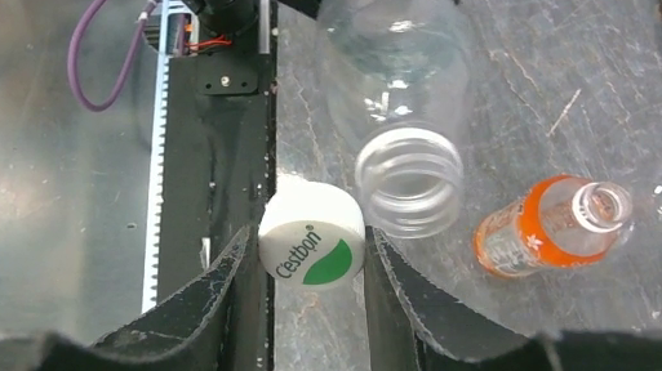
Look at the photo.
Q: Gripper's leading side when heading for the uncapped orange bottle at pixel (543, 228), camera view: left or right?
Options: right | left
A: right
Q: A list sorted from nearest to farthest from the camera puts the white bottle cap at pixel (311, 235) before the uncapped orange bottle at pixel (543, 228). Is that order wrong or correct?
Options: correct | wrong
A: correct
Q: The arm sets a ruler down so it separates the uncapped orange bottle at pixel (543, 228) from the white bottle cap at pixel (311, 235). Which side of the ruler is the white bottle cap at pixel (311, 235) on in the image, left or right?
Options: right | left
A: left
